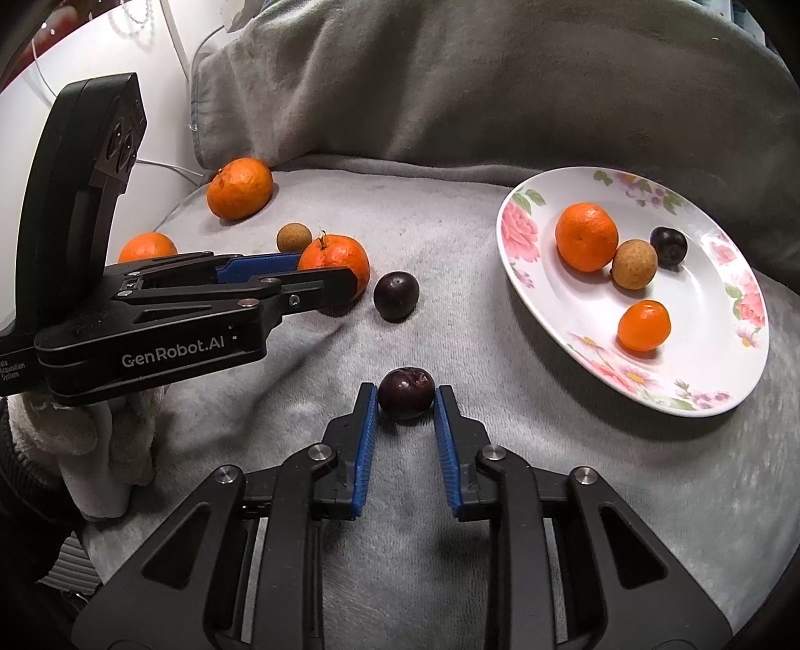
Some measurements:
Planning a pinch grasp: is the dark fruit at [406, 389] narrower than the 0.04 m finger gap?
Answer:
yes
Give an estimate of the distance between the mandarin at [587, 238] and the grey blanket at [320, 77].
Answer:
approx 0.247 m
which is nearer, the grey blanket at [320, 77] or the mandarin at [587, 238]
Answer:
Closer: the mandarin
